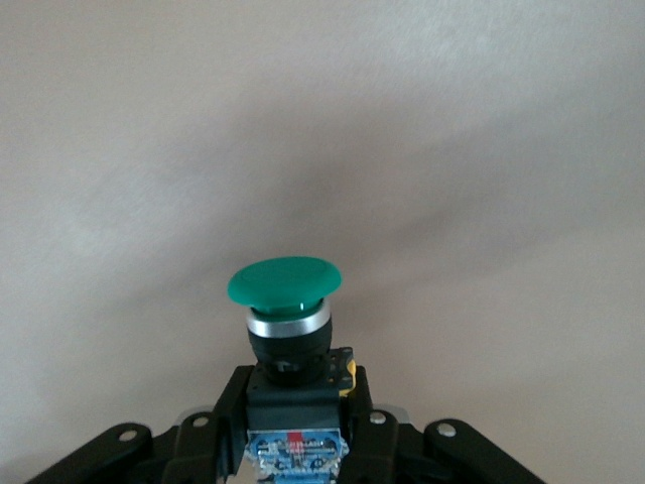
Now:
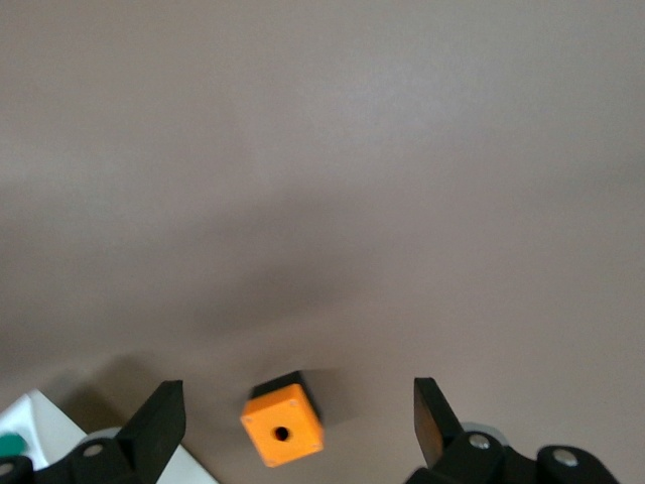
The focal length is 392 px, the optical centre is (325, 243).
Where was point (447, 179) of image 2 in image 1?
out of view
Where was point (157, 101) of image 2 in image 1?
[145, 149]
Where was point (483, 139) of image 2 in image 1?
out of view
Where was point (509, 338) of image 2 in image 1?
out of view
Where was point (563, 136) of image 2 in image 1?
out of view
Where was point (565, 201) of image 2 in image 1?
out of view
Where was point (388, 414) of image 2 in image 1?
out of view
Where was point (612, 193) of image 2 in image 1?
out of view
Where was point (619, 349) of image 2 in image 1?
out of view
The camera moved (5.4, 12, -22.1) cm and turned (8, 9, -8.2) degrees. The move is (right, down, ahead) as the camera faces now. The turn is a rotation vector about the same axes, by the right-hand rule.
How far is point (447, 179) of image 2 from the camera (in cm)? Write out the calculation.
Same point in image 1: out of view, so can't triangulate
Depth by eye ~ 45.3 cm
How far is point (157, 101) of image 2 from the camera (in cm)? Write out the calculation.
Same point in image 1: (145, 149)
Lens distortion: small
Without the rotation = (145, 149) rotated by (-8, -9, 8.2) degrees = (84, 169)
Shift in x = 84 - 157 = -73 px
Pixels from centre = 84 - 325 = -241 px
Depth = (focal length * move right - pixels from centre * move ahead) / shift = (392 * 5.4 - (-241) * (-22.1)) / (-73) = (2116.8 - 5326.1) / (-73) = -3209.3 / (-73) = 44.0 cm
